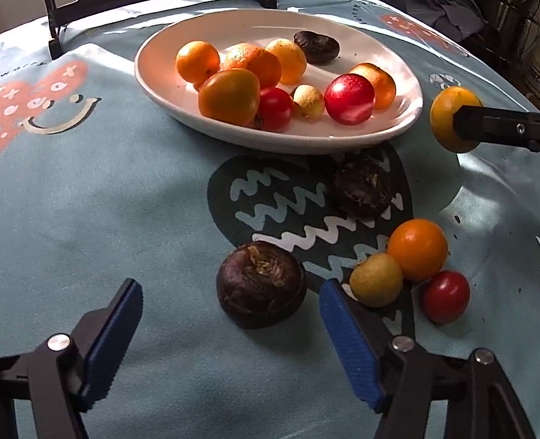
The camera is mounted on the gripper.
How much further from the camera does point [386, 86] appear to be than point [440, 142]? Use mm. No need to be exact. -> about 63 millimetres
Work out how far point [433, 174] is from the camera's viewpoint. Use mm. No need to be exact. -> about 218 millimetres
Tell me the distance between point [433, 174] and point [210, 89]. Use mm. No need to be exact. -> about 179 millimetres
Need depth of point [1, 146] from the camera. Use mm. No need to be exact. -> about 181 millimetres
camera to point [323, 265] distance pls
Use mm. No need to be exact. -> about 168 millimetres
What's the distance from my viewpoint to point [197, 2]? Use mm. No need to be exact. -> about 414 millimetres
